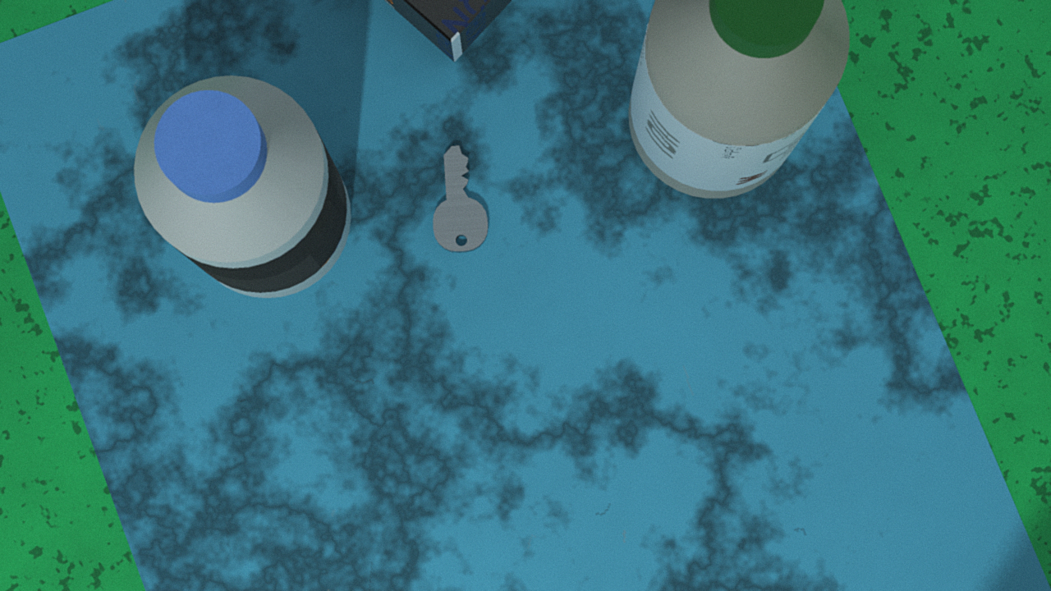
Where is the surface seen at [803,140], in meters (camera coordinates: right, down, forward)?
(0.097, -0.054, 0.639)

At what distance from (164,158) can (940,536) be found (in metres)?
0.292

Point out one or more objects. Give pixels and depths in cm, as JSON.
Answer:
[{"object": "bottle", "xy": [243, 186], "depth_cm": 51.7}]

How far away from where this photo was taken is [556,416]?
24.69 inches

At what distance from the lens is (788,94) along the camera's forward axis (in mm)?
523

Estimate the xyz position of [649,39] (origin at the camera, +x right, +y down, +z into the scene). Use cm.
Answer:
(3.7, -7.5, 53.7)

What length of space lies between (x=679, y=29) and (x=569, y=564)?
19.6cm

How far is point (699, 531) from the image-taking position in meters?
0.622

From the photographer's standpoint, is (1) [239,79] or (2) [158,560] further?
(2) [158,560]

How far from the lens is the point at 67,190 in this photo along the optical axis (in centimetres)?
63.7

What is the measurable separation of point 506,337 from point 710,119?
13.3 cm

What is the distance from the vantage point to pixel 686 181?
0.618 metres

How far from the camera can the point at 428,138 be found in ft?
2.097

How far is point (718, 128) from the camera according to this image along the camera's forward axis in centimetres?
53.4

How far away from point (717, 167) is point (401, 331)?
12.6cm

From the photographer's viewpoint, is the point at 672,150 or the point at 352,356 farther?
the point at 352,356

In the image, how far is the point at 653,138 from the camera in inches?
23.46

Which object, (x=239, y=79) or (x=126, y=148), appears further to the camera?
(x=126, y=148)
